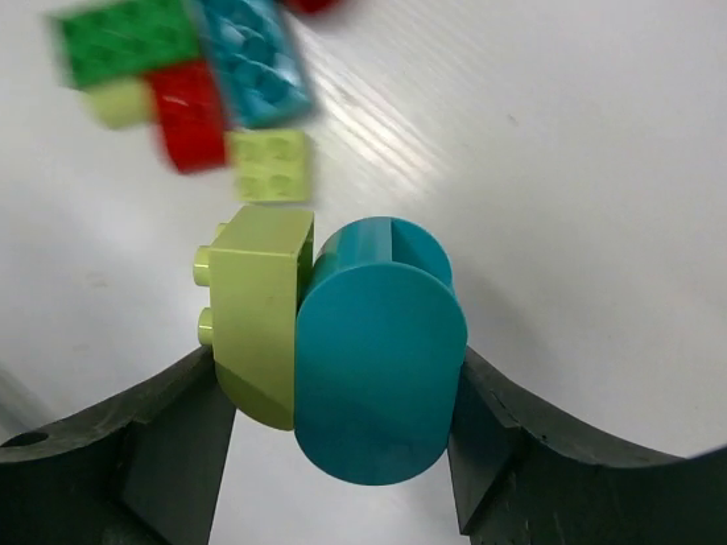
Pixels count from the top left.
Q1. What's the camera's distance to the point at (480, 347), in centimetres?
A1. About 25.0 cm.

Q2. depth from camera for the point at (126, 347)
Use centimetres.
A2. About 27.6 cm.

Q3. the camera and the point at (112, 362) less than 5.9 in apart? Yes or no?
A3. No.

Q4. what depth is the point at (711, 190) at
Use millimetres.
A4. About 227 mm.

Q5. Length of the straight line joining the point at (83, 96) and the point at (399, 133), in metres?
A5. About 0.162 m.

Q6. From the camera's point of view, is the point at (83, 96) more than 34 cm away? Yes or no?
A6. No.

